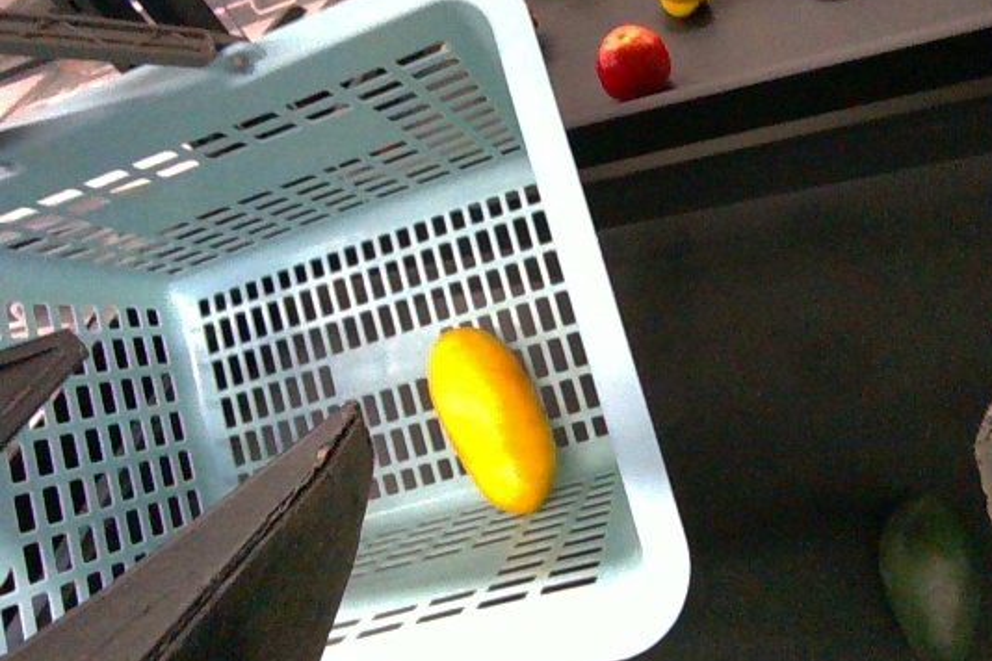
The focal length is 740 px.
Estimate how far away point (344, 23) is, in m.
0.313
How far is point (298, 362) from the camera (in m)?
0.533
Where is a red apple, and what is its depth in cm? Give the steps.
Position in the image: (632, 60)
Edges: (596, 73), (667, 49)
Size in the image = √((667 - 596)² + (73 - 49)²) = 75 px
Physical size ≈ 9.3 cm
Distance = focal length · physical size / size in the image = 740 · 9.3 / 75 = 91.8 cm
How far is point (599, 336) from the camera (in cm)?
27.8
